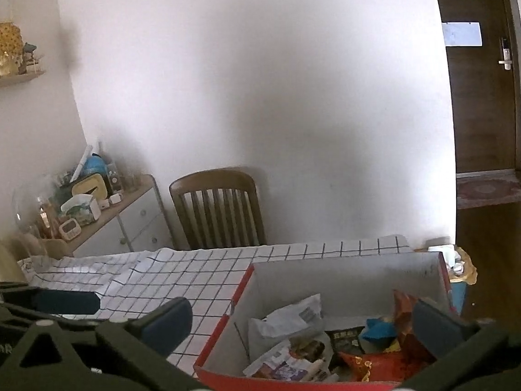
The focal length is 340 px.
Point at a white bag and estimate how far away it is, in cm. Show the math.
Pixel: (296, 321)
Opposite edges: (248, 341), (321, 313)
Apparent span = sqrt((321 - 248)^2 + (341 - 313)^2) = 78 px
Physical span ≈ 11.3 cm
Distance from the camera = focal length * physical span / apparent span = 340 * 11.3 / 78 = 49.3 cm
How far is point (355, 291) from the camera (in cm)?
49.3
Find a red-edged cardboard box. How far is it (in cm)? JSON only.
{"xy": [355, 286], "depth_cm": 49.0}
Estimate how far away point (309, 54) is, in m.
1.14
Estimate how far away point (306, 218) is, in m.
1.45
